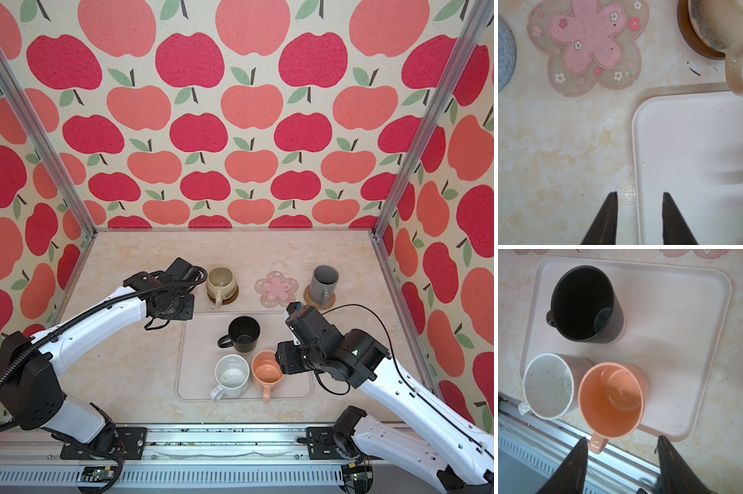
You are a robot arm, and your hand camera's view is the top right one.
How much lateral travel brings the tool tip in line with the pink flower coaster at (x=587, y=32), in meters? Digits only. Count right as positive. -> -0.062
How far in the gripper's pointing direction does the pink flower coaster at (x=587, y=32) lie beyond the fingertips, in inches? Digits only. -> 6.7
